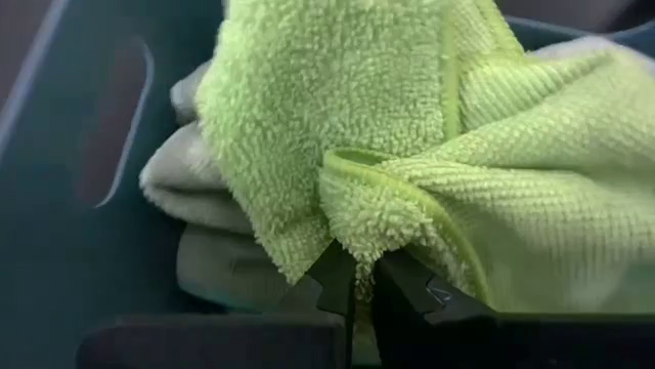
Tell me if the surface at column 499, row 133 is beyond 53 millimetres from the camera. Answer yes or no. Yes
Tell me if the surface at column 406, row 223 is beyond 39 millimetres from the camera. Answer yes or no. Yes
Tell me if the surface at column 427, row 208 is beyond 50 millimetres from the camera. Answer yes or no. Yes
